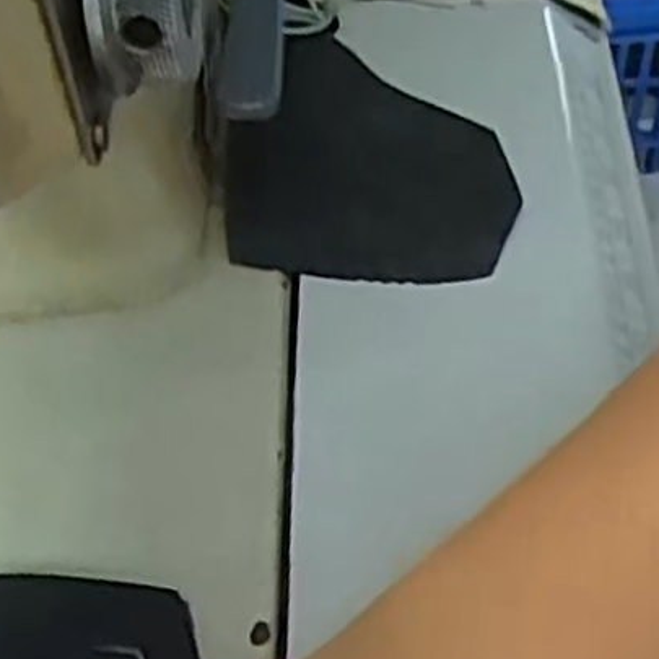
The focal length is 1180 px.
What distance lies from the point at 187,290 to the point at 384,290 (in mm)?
62

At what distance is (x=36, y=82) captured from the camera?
22.5 cm

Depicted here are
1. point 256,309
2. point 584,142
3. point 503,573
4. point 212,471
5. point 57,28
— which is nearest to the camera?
point 57,28

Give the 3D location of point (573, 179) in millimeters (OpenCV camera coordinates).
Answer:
(83, -51, 398)

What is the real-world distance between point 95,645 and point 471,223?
174 mm

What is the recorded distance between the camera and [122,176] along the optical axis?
0.344 meters

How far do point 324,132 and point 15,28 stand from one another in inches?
7.94

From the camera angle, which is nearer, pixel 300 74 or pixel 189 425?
pixel 189 425

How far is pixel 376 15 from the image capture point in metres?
0.452

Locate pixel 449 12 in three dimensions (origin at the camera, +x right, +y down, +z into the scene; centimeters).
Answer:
(4.6, -12.2, 45.1)

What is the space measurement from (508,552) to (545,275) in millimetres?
142

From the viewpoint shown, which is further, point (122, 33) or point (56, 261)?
point (56, 261)

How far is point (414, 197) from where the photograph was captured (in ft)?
1.291

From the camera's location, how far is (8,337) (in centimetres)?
36.3

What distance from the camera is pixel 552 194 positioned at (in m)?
0.390

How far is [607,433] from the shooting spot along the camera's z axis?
269 mm

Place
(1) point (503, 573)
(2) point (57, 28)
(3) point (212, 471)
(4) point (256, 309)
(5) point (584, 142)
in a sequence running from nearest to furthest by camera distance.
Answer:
(2) point (57, 28)
(1) point (503, 573)
(3) point (212, 471)
(4) point (256, 309)
(5) point (584, 142)

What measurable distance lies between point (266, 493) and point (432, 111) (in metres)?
0.155

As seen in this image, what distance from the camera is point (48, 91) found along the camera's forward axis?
0.228 metres

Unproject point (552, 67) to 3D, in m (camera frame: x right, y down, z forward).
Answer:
(0.082, -0.097, 0.432)

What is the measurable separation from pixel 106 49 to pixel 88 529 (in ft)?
0.474

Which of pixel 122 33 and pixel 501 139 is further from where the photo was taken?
pixel 501 139

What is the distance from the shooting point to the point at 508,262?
0.374m
